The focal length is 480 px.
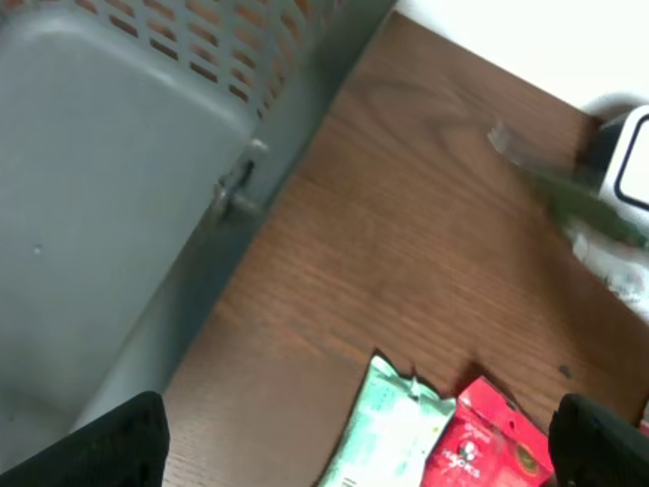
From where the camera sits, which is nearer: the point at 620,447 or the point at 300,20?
the point at 620,447

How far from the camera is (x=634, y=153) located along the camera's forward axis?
0.426 metres

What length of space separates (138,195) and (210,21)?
5.71 inches

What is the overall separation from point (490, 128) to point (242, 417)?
1.207 ft

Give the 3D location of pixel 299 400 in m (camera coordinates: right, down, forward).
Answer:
(-0.021, 0.133, 0.408)

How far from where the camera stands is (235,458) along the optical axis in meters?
0.391

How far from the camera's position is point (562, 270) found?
0.474 m

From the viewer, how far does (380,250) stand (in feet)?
1.462

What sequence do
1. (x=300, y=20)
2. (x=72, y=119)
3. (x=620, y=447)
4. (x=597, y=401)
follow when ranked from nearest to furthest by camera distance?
(x=620, y=447), (x=300, y=20), (x=72, y=119), (x=597, y=401)

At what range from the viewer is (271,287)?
1.385ft

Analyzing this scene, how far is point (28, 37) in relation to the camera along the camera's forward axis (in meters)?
0.400

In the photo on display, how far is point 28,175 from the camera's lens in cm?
38.3

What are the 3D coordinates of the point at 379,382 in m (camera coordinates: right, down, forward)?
(0.047, 0.118, 0.406)

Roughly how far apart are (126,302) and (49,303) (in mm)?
53

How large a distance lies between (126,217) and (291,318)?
15.6 cm

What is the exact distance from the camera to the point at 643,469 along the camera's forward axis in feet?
0.207

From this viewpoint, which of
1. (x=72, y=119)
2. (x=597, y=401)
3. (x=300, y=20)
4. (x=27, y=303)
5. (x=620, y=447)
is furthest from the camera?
(x=597, y=401)

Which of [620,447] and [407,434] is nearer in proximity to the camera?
[620,447]

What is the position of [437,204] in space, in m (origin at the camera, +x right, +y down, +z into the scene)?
(0.110, -0.038, 0.465)

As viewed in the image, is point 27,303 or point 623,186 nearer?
point 27,303

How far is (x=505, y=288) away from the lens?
460 millimetres

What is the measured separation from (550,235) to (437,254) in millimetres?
127

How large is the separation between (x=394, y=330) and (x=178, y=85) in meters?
0.282
